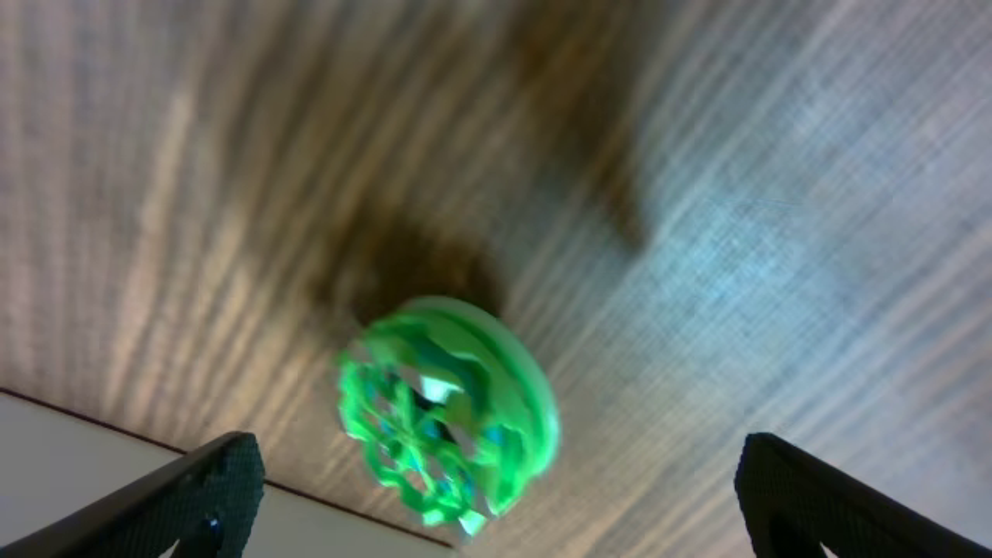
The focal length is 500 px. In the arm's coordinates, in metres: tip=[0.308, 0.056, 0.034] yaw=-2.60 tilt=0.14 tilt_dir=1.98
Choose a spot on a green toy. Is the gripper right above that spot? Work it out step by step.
Green toy: pixel (450, 413)
Going straight down, the gripper lands at: (491, 449)
Gap right in the image ≈ -0.008 m
Gap up in the image ≈ 0.005 m
Image right, in the arm's axes = (cos(yaw), sin(yaw)) = (cos(-2.60), sin(-2.60)) = (-0.857, -0.516)
Image up, in the arm's axes = (-sin(yaw), cos(yaw)) = (0.516, -0.857)
Move = gap right × image right + gap up × image up = -0.008 × (-0.857, -0.516) + 0.005 × (0.516, -0.857) = (0.009, 0.000) m
Goal = tip + move = (0.308, 0.056) + (0.009, 0.000) = (0.317, 0.056) m
Distance to move = √(0.009² + 0.000²) = 0.009 m
Lined up (within 0.02 m)? 0.009 < 0.02, so yes
